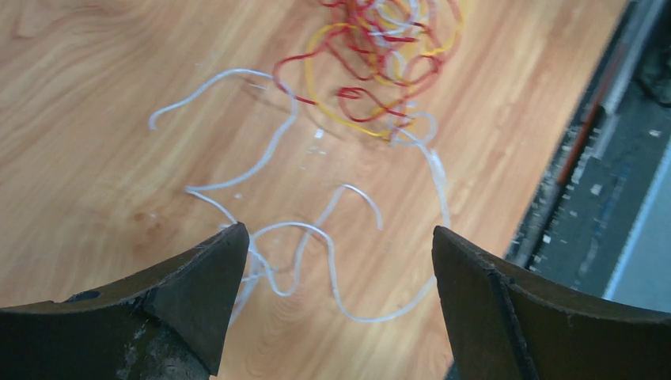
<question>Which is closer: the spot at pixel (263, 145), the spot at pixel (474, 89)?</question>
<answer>The spot at pixel (263, 145)</answer>
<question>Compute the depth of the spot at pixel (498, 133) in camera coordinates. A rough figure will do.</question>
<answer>31 cm</answer>
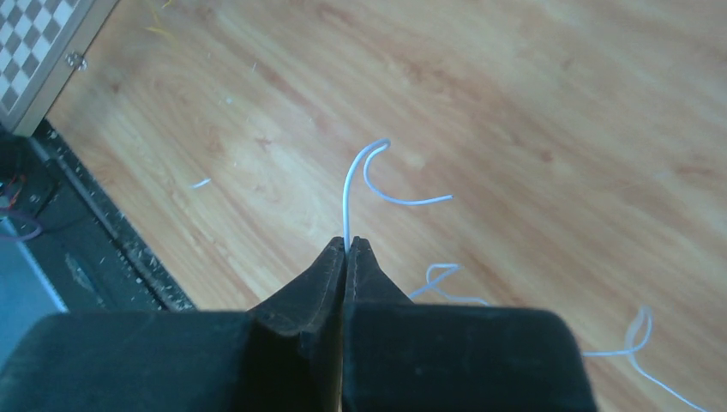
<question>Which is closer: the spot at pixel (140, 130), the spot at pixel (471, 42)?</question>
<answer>The spot at pixel (471, 42)</answer>
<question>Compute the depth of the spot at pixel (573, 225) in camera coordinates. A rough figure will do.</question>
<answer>31 cm</answer>
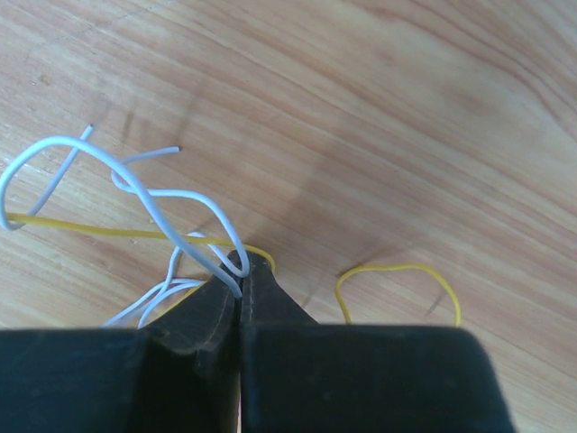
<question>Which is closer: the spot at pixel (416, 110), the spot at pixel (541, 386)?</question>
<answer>The spot at pixel (416, 110)</answer>
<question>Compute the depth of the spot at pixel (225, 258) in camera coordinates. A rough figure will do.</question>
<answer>13 cm</answer>
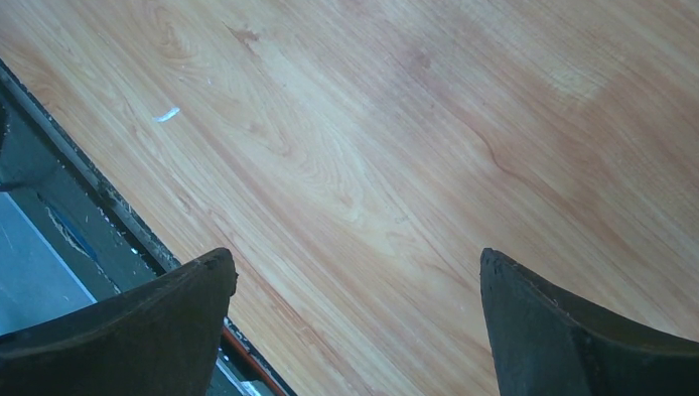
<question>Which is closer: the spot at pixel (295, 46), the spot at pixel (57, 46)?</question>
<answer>The spot at pixel (295, 46)</answer>
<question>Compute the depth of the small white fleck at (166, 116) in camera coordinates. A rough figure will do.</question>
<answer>32 cm</answer>
